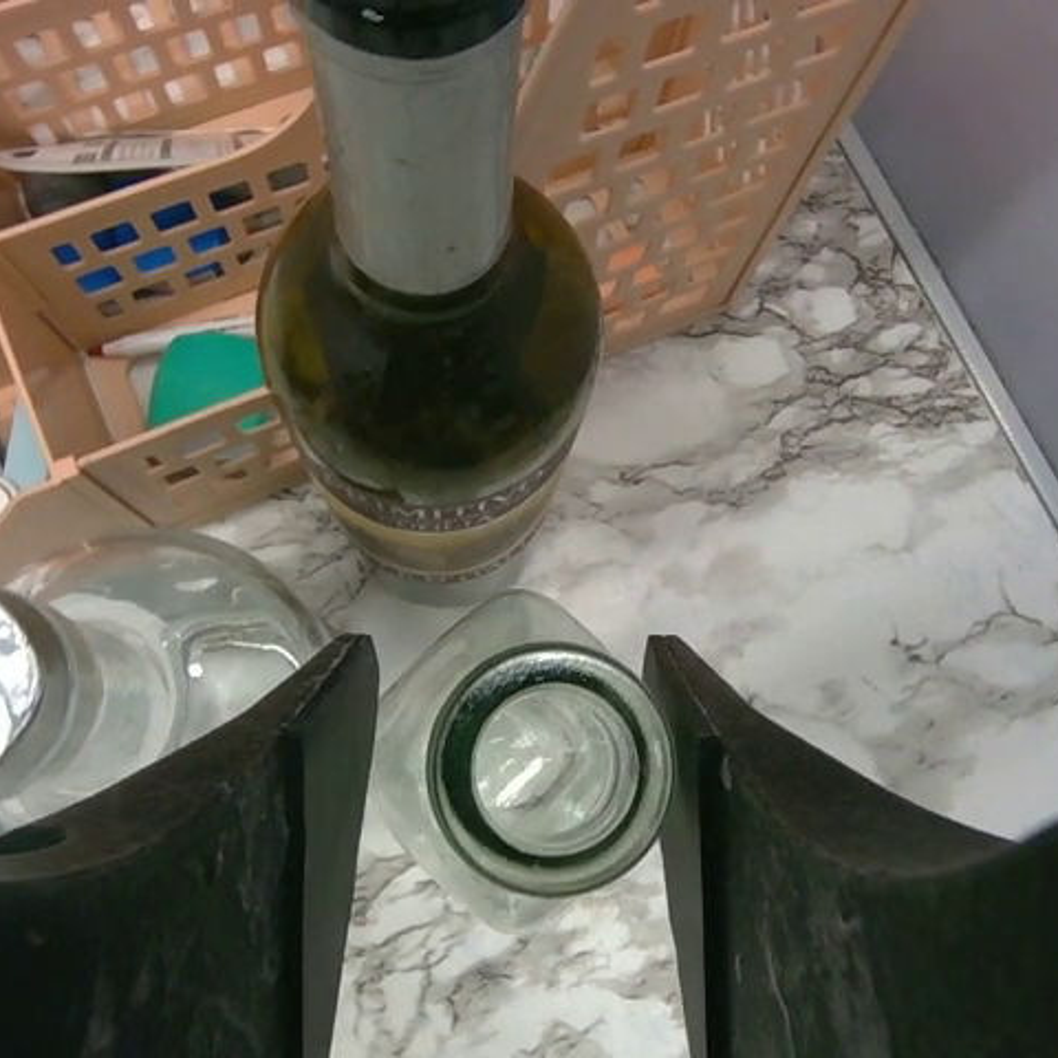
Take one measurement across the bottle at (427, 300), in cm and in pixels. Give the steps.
Physical size ≈ 6.7 cm
Opposite edges: (258, 300), (598, 300)
Apparent size = 598 − 258 = 340 px
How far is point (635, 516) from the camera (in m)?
0.39
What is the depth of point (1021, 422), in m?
0.42
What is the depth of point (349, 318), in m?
0.17
